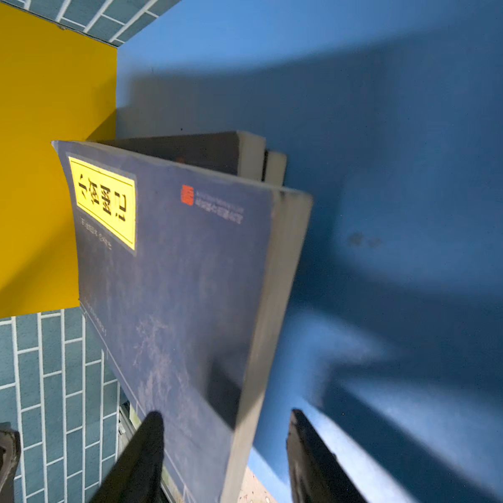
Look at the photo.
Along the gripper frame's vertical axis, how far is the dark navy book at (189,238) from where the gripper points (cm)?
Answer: up: 5.1 centimeters
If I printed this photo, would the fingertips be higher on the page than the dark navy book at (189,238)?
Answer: no
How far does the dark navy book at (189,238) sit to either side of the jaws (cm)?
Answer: left: 1.0 centimeters
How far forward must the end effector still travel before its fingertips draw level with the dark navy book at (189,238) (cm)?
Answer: 2.6 centimeters
